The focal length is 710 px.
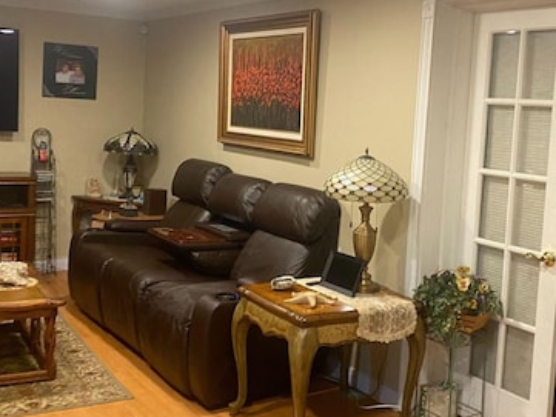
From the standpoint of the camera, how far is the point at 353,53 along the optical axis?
3.91m

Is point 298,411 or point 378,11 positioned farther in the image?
point 378,11

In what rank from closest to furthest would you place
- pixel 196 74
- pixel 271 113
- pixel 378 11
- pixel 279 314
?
pixel 279 314 → pixel 378 11 → pixel 271 113 → pixel 196 74

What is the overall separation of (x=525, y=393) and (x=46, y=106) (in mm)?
4416

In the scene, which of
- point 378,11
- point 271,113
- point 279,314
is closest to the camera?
point 279,314

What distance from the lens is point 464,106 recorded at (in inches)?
140

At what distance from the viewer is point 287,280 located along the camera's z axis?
3429 millimetres

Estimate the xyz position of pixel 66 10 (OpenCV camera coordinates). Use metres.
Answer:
(-1.78, -1.68, 5.88)

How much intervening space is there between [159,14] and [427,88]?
3.25 meters

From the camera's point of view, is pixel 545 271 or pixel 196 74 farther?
pixel 196 74

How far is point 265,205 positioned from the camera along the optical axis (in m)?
4.16

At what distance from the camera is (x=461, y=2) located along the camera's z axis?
3.35 metres

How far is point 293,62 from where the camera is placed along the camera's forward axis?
434cm

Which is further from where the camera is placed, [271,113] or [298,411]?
[271,113]

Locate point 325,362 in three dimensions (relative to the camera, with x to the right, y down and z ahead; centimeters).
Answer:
(27, 87, 409)

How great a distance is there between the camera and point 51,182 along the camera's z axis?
5.99 meters

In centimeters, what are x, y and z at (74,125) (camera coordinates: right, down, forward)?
(-176, -72, 611)

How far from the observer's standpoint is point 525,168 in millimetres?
3331

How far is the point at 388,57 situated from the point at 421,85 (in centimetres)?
31

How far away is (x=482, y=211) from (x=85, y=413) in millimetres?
2202

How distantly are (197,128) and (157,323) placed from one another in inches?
82.7

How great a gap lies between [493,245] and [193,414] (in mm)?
1703

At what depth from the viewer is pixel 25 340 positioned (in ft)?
14.2
